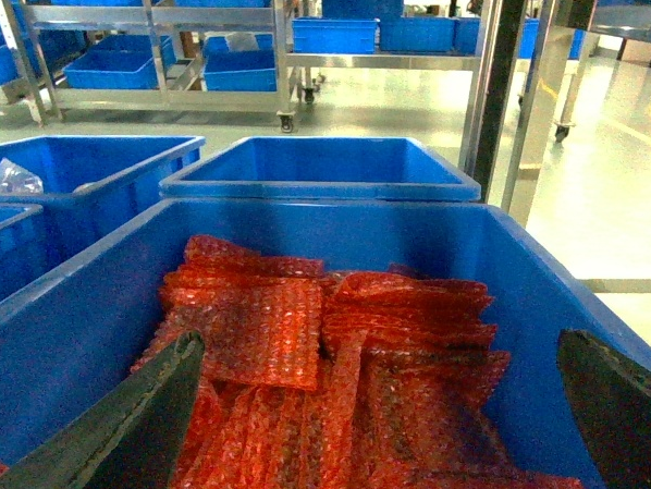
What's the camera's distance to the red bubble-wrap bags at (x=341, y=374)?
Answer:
Approximately 309 millimeters
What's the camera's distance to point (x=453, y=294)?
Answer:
Approximately 377 millimeters
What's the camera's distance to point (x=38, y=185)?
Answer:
Approximately 738 millimeters
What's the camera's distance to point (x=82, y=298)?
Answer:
Approximately 299 millimeters
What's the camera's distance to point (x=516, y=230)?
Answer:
Approximately 385 millimeters
